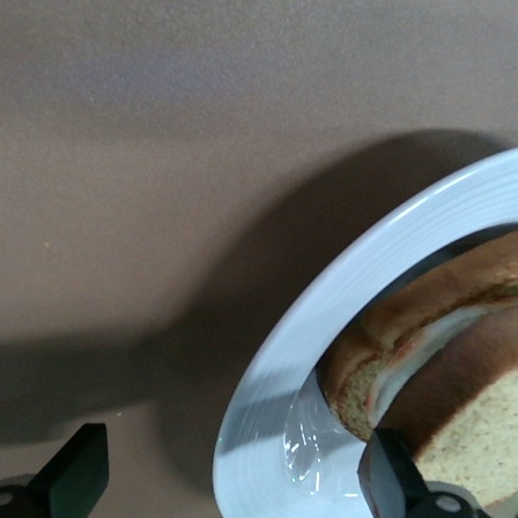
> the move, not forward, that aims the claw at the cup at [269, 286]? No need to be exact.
Not in this picture.
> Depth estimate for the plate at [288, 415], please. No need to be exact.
16 centimetres.
